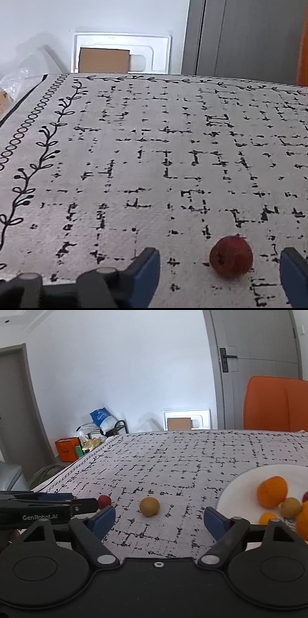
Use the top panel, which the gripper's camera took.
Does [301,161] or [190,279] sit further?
[301,161]

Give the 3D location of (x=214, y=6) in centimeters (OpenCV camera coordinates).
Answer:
(26.1, -69.1, 153.7)

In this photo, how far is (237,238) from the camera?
0.189 meters

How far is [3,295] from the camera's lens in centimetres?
8.4

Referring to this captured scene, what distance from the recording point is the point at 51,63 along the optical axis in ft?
5.002

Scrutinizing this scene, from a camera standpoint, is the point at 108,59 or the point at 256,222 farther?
the point at 108,59

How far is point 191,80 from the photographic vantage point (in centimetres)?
46.9

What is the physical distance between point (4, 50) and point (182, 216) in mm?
1733

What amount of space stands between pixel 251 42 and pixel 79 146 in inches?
59.29

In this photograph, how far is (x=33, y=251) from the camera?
0.198 meters

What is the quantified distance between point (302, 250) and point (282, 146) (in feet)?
0.438

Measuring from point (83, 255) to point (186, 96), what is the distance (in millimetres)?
267

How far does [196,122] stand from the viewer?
1.169 feet

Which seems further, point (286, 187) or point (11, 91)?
point (11, 91)

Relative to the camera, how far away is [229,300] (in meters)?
0.175

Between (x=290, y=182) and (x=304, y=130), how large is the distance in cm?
11.6

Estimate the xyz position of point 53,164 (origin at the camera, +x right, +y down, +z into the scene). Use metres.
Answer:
(-0.083, 0.008, 0.283)

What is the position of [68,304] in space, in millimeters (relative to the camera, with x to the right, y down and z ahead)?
(-25, 41, 89)

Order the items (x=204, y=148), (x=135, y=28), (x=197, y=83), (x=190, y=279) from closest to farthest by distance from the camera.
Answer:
(x=190, y=279), (x=204, y=148), (x=197, y=83), (x=135, y=28)

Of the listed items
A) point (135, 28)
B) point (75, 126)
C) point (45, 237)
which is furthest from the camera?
point (135, 28)

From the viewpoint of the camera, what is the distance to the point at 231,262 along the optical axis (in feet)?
0.595

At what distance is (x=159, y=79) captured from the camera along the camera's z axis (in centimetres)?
46.5

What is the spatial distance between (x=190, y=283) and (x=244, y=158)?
14.4cm
